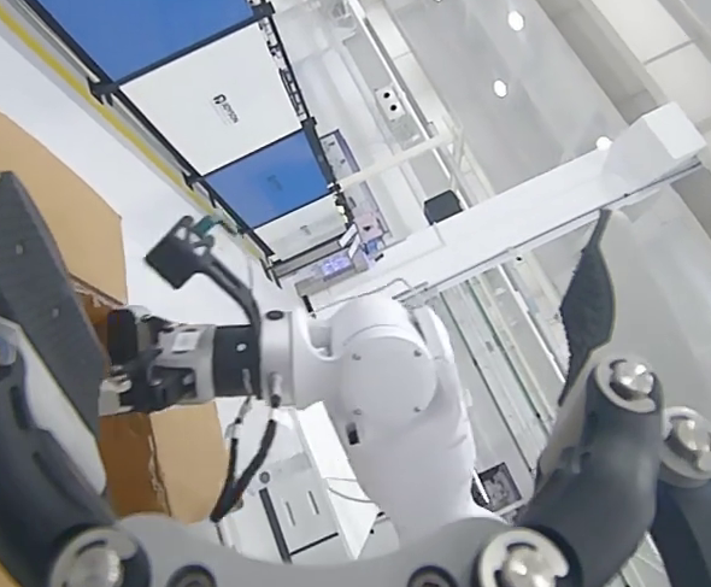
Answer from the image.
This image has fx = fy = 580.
I'd like the distance from the camera to the spot at pixel (227, 16). Roughly is fine. Tell me briefly. Approximately 10 ft.
I'd like the distance from the camera to the spot at pixel (207, 25). Roughly is fine. Tell me briefly. Approximately 10 ft.
I'd like the distance from the camera to the spot at pixel (128, 113). Roughly is fine. Tell me briefly. Approximately 11 ft.
I'd like the distance from the camera to the spot at pixel (334, 465). Roughly is fine. Tell me briefly. Approximately 7 ft.
I'd like the distance from the camera to the spot at pixel (137, 201). Roughly is fine. Tell me briefly. Approximately 10 ft.
The spot at pixel (416, 335) from the spot at pixel (207, 25), distance? Roughly is fine. Tell me briefly. Looks like 10 ft.
Please determine how far apart the spot at pixel (128, 113) and the spot at pixel (227, 16) are. Roughly is fine. Tell me briefly. Estimated: 3 ft.
